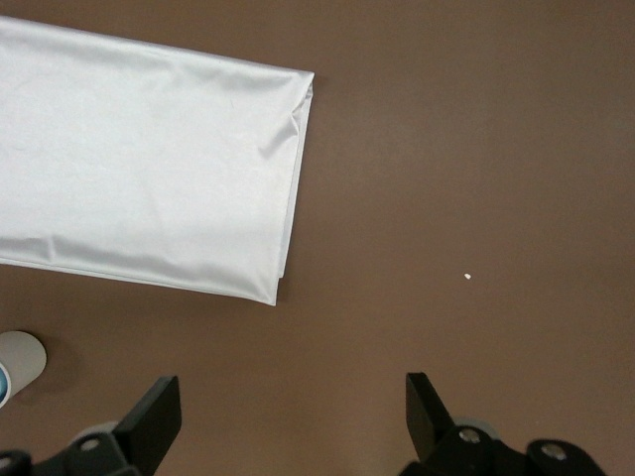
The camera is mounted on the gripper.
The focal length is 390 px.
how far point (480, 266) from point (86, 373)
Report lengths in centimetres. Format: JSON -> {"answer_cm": 65.8}
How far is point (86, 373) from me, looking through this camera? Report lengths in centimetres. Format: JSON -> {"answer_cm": 61.8}
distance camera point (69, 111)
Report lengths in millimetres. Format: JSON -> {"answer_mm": 554}
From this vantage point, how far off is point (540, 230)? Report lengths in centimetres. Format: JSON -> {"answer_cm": 60.2}
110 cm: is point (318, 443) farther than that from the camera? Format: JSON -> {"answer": false}
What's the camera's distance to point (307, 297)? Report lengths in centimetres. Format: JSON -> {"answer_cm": 60.9}
